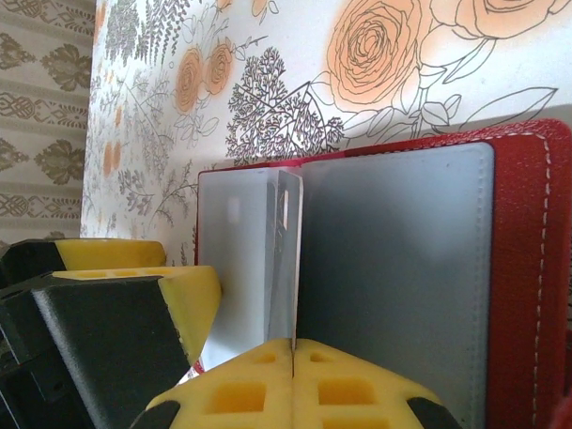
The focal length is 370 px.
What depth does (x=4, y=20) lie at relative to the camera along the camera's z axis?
1.642 feet

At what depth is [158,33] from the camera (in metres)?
0.279

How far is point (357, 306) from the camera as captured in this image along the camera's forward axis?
99mm

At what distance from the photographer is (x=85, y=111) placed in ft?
1.868

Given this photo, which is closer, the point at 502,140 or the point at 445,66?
the point at 502,140

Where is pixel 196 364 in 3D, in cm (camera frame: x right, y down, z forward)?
(-4.8, 8.0, 19.5)

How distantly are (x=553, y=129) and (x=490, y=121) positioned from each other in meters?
0.018

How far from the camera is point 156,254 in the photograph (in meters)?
0.241

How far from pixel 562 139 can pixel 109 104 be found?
0.430m

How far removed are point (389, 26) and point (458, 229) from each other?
0.067 metres

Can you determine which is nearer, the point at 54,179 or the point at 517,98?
the point at 517,98

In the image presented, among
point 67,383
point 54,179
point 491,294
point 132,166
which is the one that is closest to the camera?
point 491,294

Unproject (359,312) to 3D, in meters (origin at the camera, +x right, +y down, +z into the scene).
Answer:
(0.020, 0.027, 0.099)

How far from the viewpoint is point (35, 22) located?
0.520 m

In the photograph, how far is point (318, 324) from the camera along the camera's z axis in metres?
0.113

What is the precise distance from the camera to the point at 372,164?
0.315ft

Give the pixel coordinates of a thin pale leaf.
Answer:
(284,265)

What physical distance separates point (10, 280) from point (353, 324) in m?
0.158
